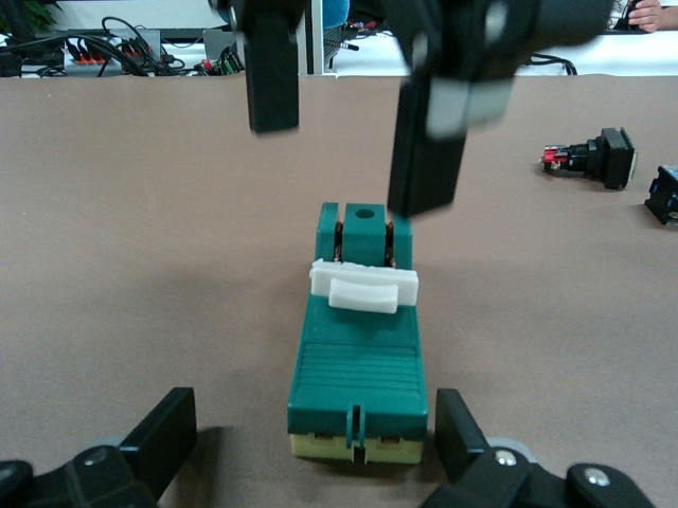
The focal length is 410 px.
distance camera pixel (139, 113)
Tell me briefly.
Maybe 484 millimeters.
how far away is the dark green load switch at (359, 349) from pixel (296, 476)
Tell me briefly.
Roughly 46 millimeters in a straight line.
dist pixel (191, 465) to pixel (139, 113)? Answer in a sentence.
I'd say 463 millimeters.
Along the viewing direction, how far away is the dark green load switch at (359, 349)? Tell me briefly.
Roughly 138 millimeters from the viewpoint.
How far back from the lens is pixel (47, 416)? Tell me briefly.
Roughly 152 millimeters.
